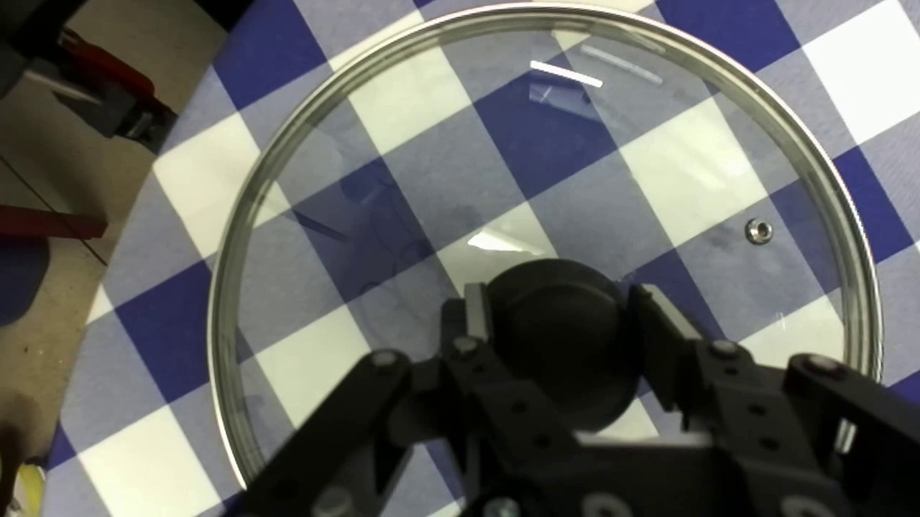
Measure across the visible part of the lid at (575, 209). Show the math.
Real size ~ 23.5 cm
Edge pixels: (215, 269), (833, 167)
Apparent size = sqrt((833 - 215)**2 + (269 - 167)**2) = 626 px
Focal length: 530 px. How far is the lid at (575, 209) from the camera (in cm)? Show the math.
Distance from the camera = focal length * real size / apparent size = 530 * 23.5 / 626 = 19.9 cm
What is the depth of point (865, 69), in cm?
20.2
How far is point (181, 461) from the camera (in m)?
0.218
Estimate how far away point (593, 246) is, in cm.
20.5
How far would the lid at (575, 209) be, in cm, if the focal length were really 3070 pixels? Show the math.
Distance from the camera = focal length * real size / apparent size = 3070 * 23.5 / 626 = 115.2 cm
